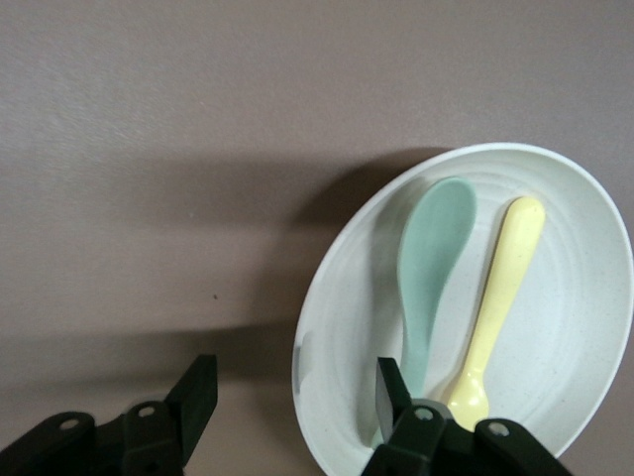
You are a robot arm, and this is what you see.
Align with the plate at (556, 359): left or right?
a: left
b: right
b

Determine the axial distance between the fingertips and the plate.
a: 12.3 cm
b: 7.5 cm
b

